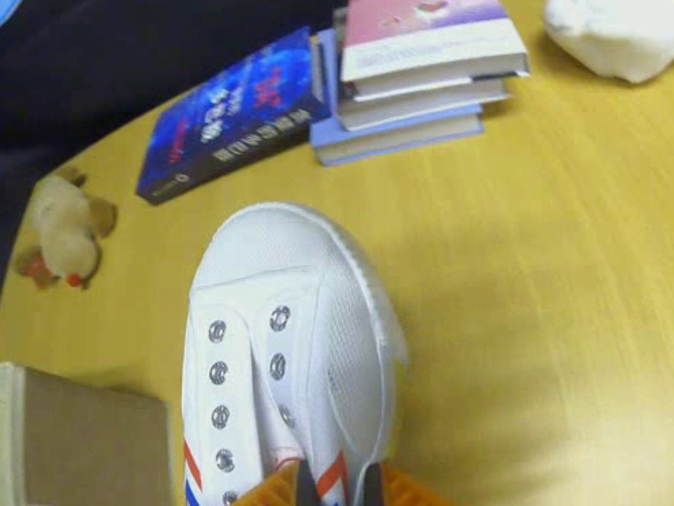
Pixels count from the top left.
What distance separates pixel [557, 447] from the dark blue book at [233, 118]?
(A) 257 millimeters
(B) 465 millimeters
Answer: (B)
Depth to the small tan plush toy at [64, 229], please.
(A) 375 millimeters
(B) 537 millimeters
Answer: (B)
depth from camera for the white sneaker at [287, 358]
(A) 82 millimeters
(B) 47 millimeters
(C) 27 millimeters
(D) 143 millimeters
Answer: (D)
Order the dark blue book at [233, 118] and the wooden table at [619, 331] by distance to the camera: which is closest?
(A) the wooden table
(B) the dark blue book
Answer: (A)
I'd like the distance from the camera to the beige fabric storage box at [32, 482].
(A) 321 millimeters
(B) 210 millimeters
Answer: (B)
